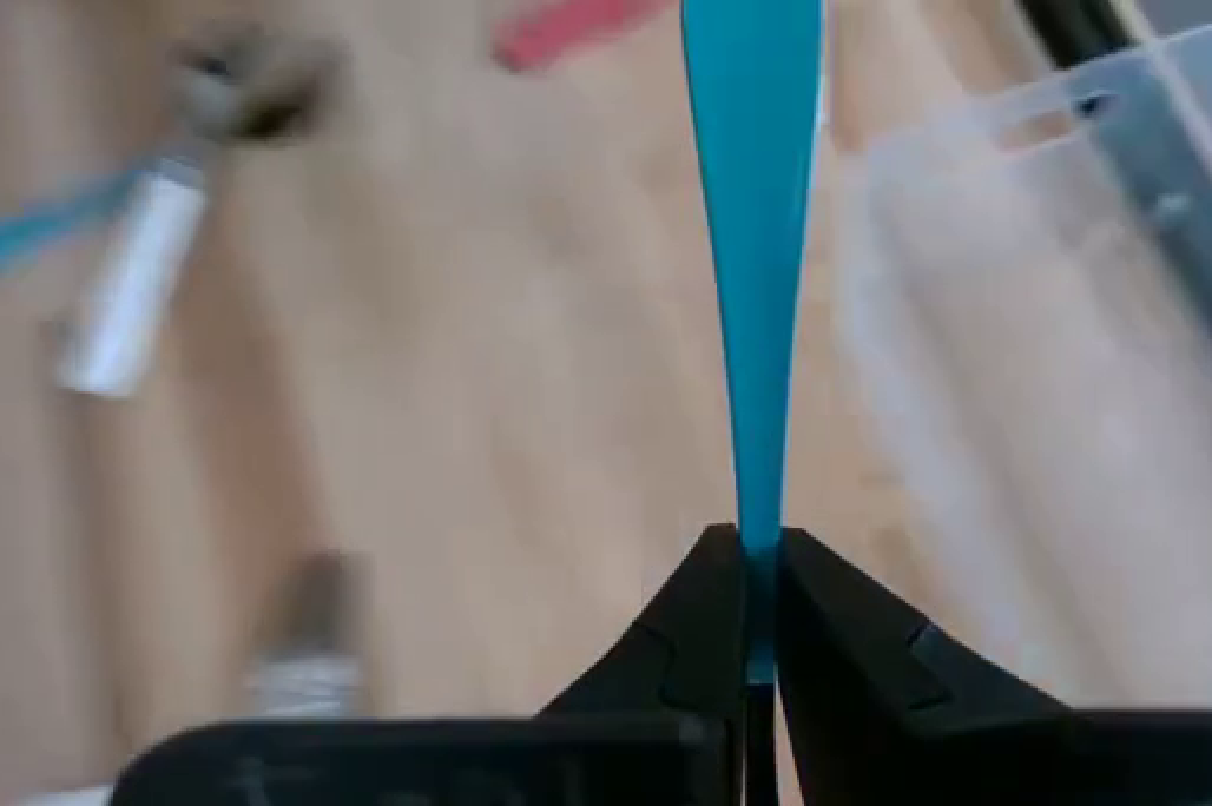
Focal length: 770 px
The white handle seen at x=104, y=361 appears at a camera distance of 27.5 cm.
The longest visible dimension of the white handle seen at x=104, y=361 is 8.9 cm.
